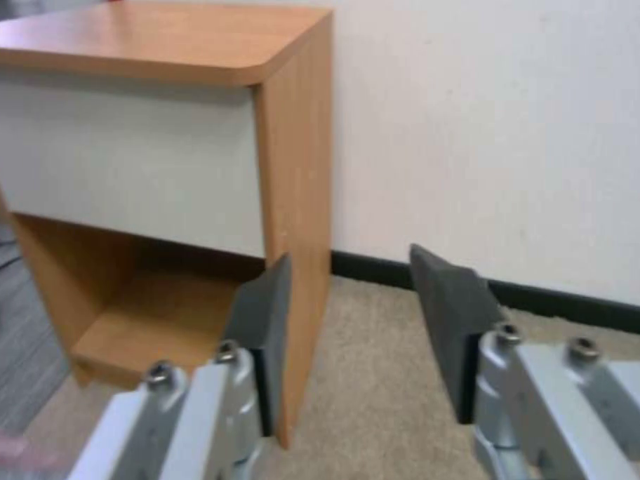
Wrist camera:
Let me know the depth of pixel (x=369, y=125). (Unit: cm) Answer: 71.6 centimetres.
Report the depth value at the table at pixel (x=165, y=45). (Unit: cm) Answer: 36.9 centimetres.
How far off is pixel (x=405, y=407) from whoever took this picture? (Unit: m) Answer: 0.623 metres.
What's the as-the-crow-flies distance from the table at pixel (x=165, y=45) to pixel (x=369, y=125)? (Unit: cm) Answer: 44.0 centimetres.
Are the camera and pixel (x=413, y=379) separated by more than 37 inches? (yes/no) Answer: No.
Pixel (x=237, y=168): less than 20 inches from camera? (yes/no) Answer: Yes.
